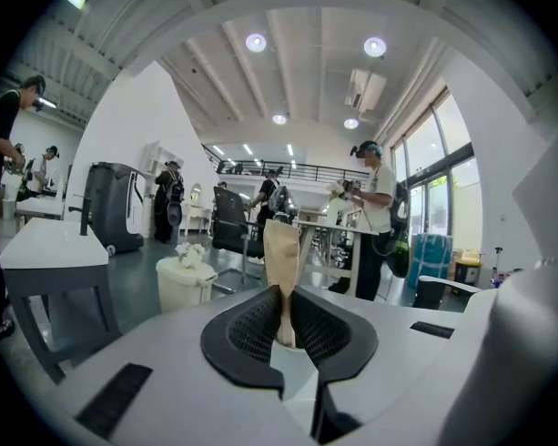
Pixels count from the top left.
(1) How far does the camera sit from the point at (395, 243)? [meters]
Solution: 0.905 m.
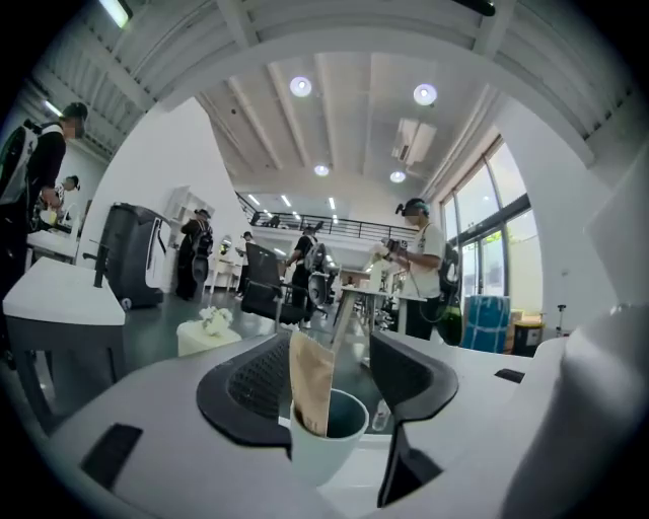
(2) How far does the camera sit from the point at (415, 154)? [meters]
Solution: 3.638 m.
